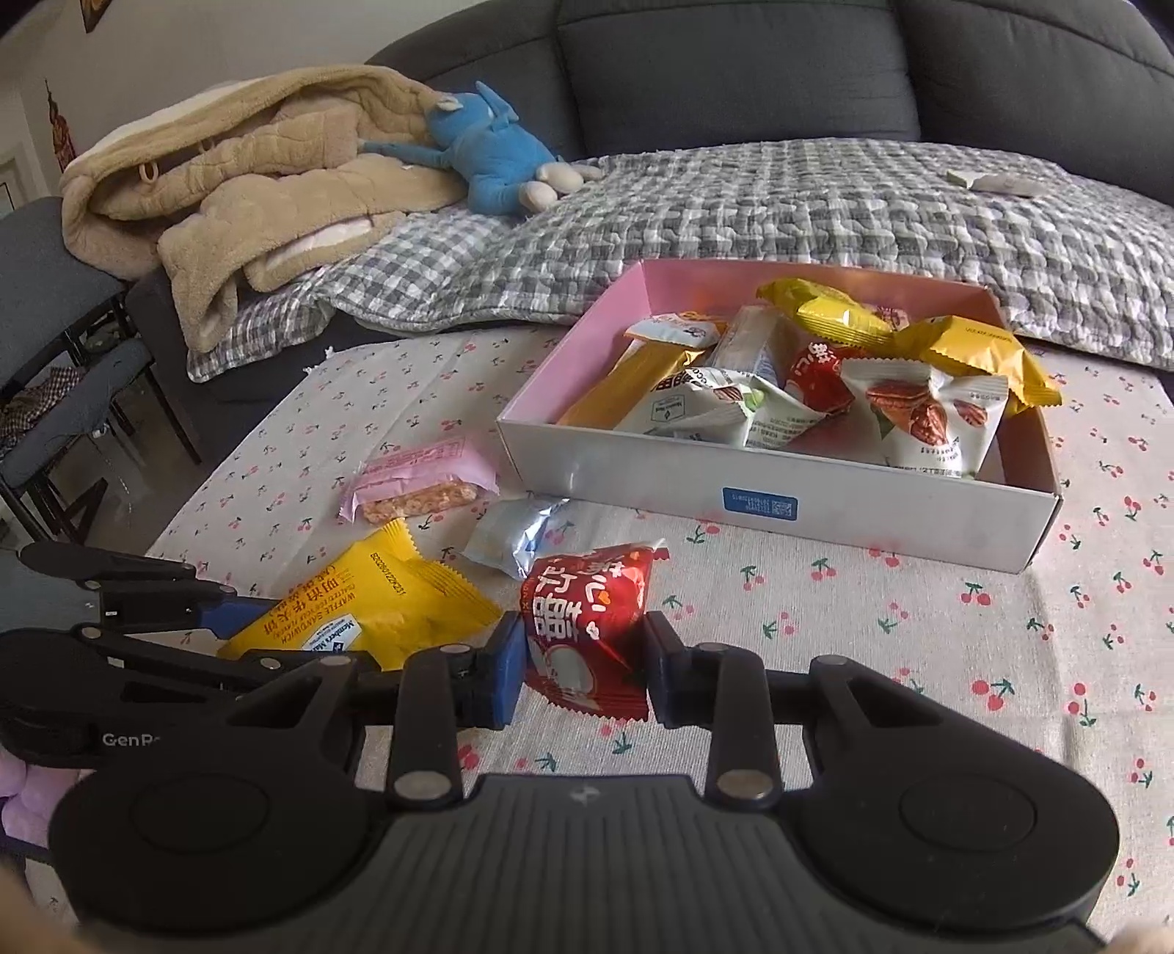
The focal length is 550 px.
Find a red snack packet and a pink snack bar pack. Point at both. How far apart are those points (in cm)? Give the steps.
Red snack packet: at (580, 604), depth: about 13.3 cm
Pink snack bar pack: at (442, 475), depth: about 28.5 cm
Gap across the image: about 8.4 cm
Depth gap = 28.5 - 13.3 = 15.2 cm
Straight-line distance = sqrt(gap across the image^2 + depth gap^2) = sqrt(8.4^2 + 15.2^2) = 17.4 cm
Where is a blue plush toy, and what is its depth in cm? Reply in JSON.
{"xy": [511, 173], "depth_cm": 66.2}
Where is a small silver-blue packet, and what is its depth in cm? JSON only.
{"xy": [507, 538], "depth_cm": 25.1}
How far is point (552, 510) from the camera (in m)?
0.27
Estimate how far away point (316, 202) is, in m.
0.64
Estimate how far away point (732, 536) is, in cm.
23.2
